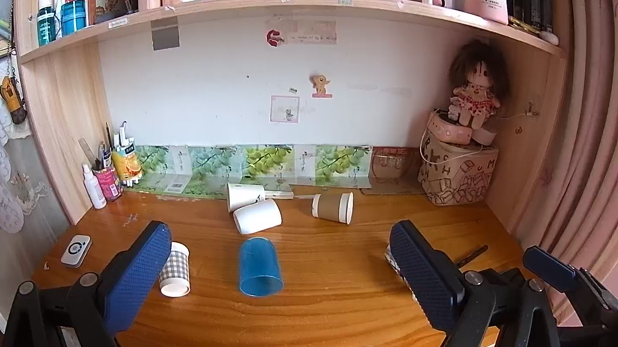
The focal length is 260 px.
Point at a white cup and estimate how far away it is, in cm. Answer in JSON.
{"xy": [257, 217], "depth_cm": 52.2}
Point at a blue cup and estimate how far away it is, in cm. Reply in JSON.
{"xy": [259, 268], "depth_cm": 38.6}
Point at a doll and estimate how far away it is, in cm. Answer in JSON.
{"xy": [479, 78], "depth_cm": 47.1}
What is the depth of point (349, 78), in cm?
60.0
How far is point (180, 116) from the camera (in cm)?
67.8
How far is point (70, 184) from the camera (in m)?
0.520
